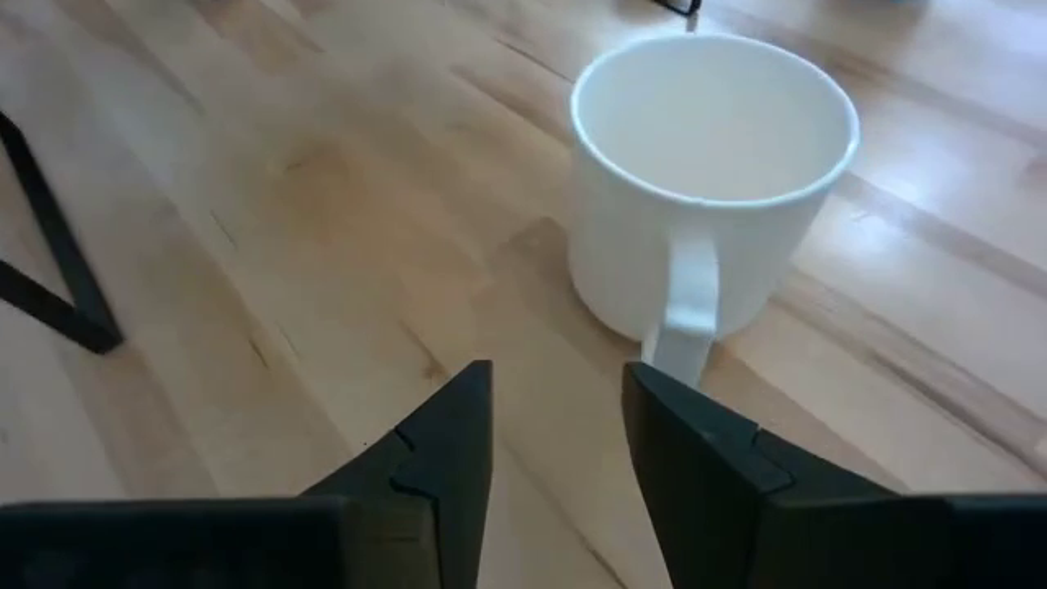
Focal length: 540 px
Relative to the camera, the white mug sits at a depth of 197 millimeters.
Width-wise, the white mug comes in at 77 millimeters.
